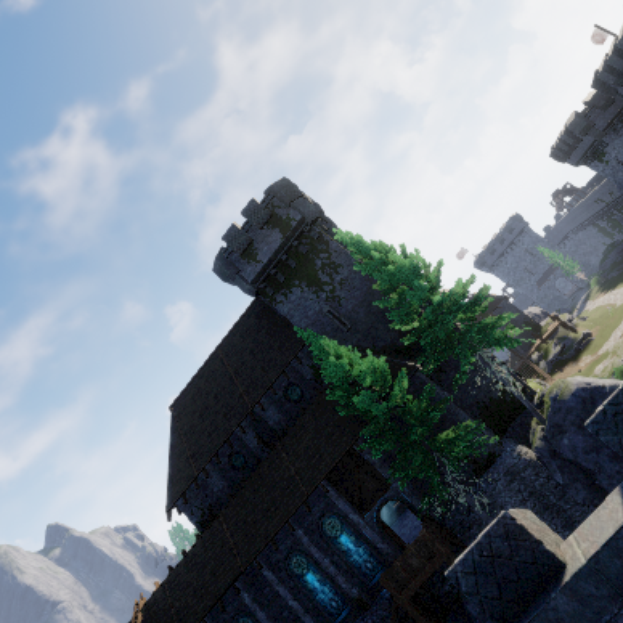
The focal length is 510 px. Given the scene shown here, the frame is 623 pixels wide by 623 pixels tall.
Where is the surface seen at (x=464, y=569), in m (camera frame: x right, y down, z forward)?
(2.17, 3.68, 8.34)

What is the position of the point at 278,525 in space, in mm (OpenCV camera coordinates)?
(-2072, 11862, 30834)

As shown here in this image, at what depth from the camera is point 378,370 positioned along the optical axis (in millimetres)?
26755

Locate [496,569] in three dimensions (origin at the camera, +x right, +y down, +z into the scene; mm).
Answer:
(2586, 3605, 8230)

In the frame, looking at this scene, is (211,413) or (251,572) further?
(211,413)

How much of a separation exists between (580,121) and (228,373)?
40911 mm

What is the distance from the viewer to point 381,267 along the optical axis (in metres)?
26.7

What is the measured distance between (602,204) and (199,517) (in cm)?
6876

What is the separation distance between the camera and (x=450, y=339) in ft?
86.9

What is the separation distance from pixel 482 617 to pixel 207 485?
17387 mm

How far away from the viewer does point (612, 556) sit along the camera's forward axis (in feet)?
25.0

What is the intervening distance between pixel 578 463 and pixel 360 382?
9905mm

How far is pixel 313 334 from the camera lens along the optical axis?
27209 mm

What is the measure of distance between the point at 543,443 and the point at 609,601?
63.6ft

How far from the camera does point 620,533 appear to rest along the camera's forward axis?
7.57 metres

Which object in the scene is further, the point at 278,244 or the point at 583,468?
the point at 278,244

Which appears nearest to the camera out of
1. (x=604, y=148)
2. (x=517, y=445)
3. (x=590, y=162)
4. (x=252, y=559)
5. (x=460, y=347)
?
(x=460, y=347)

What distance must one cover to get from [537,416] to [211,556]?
68.1 ft

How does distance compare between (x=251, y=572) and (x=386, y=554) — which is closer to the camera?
(x=386, y=554)

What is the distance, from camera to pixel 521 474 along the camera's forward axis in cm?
2734

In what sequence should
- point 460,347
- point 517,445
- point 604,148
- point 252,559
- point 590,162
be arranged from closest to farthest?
point 460,347
point 517,445
point 252,559
point 604,148
point 590,162

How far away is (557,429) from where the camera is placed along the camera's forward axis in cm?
2498

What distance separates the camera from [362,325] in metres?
33.0
